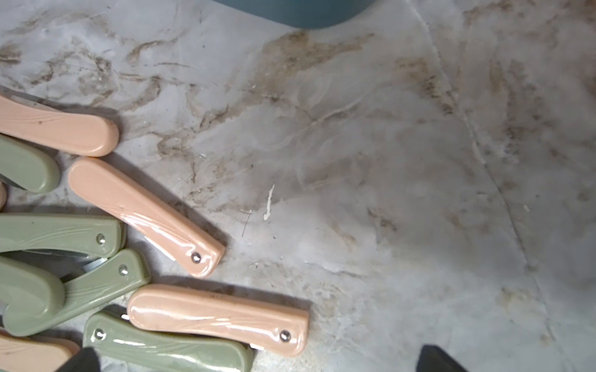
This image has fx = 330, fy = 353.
Q1. Tell me the distance from the camera to the green knife at column 167, row 348. [m]
A1. 0.168m

Q2. What is the distance between the marble table at column 430, row 191 and the pink knife at column 217, row 317, measured point to point? [m]
A2. 0.121m

Q3. Could you estimate how far the pink knife at column 217, row 317 is from the camera? [m]
A3. 0.166m

Q4. Give the depth of the marble table at column 430, row 191 relative to the camera. [m]
A4. 0.166m

Q5. What's the z-distance of the point at column 172, row 236 from the camera? [m]
A5. 0.167m

Q6. How far into the scene is the point at column 65, row 174, counting from the camera? [m]
A6. 0.183m

